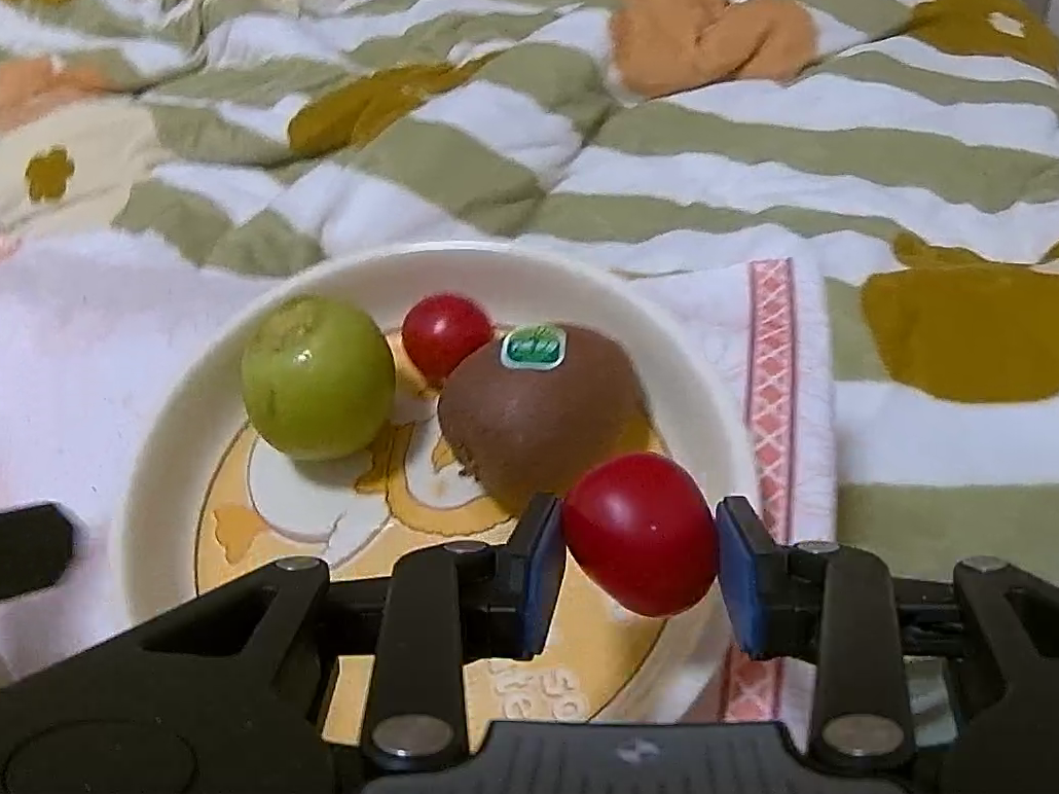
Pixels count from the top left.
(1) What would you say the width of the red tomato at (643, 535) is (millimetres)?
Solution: 26
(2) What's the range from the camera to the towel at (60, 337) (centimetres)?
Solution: 29.0
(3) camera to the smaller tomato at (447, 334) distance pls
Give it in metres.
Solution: 0.254
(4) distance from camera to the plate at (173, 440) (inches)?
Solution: 8.9
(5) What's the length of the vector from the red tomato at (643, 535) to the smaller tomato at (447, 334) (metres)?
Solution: 0.141
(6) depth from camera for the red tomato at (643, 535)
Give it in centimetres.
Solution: 13.4
